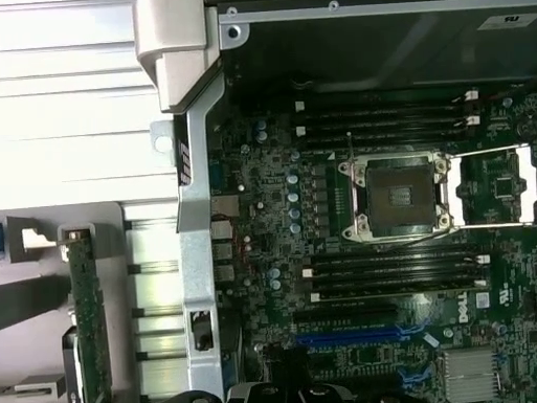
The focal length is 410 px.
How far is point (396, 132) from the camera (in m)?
0.350
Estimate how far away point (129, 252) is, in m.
0.371
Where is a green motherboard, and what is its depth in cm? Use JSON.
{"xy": [273, 195], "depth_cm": 35.1}
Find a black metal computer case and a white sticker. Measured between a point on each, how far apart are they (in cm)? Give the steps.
Black metal computer case: at (368, 48), depth ≈ 26.2 cm
White sticker: at (508, 18), depth ≈ 24.0 cm
Gap in the image plane ≈ 7.7 cm
Depth gap = 26.2 - 24.0 = 2.2 cm
Straight-line distance = sqrt(gap in the image plane^2 + depth gap^2) = sqrt(7.7^2 + 2.2^2) = 8.0 cm
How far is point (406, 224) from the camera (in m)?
0.353
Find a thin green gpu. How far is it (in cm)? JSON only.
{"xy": [88, 311], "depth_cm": 30.9}
